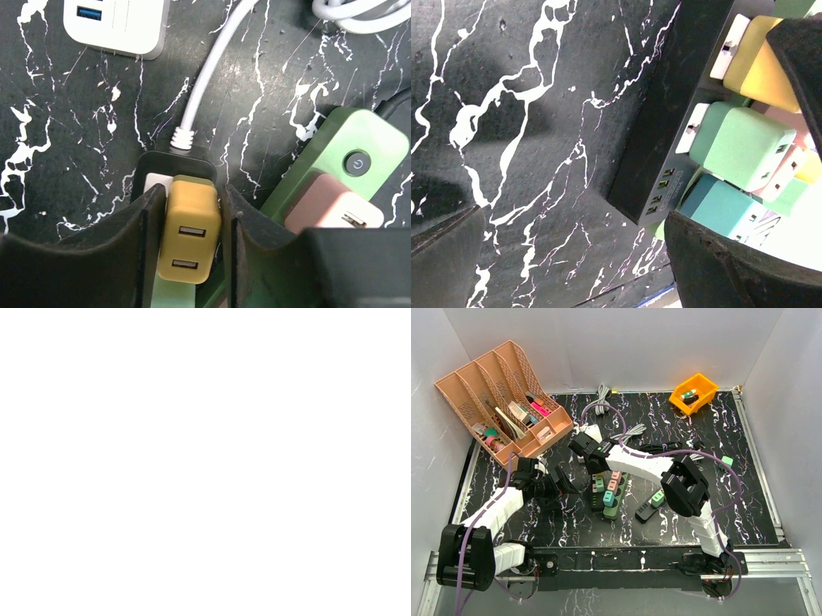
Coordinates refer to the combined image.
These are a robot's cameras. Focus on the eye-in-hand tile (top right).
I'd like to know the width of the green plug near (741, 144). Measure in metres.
0.048
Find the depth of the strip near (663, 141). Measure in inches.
7.3
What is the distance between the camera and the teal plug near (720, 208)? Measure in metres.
0.228
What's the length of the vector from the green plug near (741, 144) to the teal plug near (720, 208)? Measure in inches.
2.9
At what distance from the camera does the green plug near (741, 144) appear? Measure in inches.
6.7
